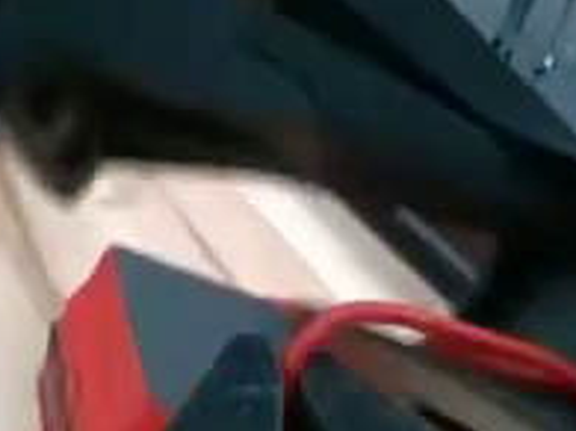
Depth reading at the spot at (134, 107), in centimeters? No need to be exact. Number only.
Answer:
13
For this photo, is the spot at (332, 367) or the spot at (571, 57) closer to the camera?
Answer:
spot at (332, 367)
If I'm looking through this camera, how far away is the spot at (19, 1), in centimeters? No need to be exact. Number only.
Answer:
11
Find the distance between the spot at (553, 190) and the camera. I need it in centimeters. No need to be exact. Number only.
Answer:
13
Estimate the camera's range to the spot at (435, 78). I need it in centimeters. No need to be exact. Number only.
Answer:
13
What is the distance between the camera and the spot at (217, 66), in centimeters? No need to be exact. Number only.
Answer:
12
